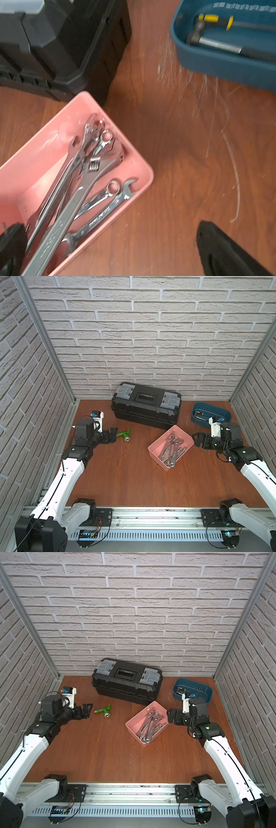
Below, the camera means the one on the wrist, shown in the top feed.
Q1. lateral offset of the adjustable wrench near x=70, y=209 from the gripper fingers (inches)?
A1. Roughly 2.4 inches left for the adjustable wrench near x=70, y=209.

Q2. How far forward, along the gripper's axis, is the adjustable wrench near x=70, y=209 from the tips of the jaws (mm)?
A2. 115 millimetres in the pointing direction.

